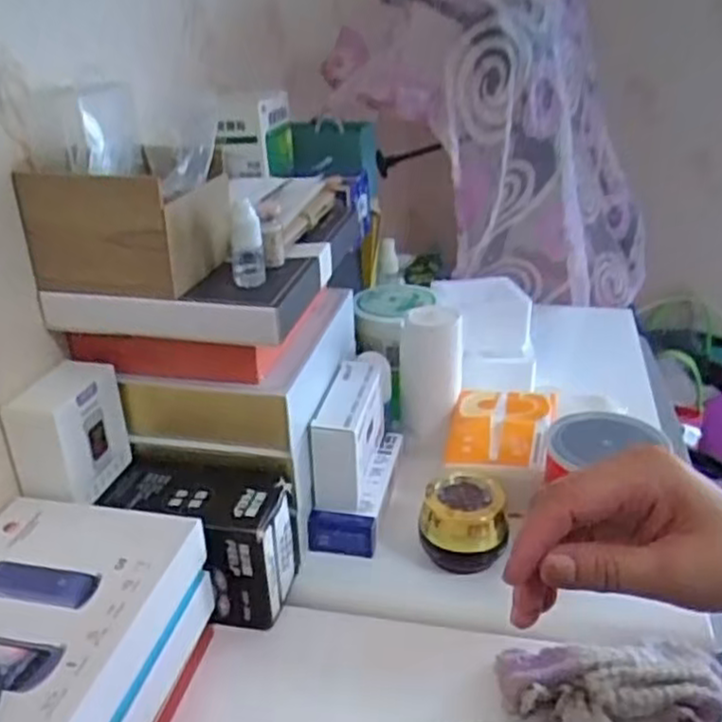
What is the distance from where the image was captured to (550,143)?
0.852 meters

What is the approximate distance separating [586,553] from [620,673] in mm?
166

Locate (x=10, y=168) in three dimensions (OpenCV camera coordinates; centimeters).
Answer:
(-21.8, -12.0, 46.8)

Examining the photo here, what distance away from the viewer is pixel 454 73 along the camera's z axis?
736 millimetres

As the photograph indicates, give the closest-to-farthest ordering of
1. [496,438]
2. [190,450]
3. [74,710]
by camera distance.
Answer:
[74,710], [190,450], [496,438]

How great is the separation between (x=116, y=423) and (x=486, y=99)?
1.619ft

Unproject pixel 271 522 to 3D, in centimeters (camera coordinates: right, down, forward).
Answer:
(-5.9, 10.6, 49.3)

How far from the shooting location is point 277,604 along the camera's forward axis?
51.6 cm

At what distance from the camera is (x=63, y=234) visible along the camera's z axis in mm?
473

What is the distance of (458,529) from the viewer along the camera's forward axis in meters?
0.540

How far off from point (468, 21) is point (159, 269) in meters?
0.425

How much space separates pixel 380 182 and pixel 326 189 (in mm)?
637

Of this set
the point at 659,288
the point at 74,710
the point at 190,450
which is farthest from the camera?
the point at 659,288

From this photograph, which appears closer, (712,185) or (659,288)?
(712,185)

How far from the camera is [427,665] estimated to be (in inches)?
19.78

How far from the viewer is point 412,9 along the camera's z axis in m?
0.762

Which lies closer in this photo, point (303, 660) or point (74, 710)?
point (74, 710)

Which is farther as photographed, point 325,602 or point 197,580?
point 325,602

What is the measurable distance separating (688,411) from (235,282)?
1.306 m

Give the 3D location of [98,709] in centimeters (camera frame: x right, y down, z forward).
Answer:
(-12.4, 16.4, 35.3)

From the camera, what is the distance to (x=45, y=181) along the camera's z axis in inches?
18.05

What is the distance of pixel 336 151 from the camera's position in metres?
0.847

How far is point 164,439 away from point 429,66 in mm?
438
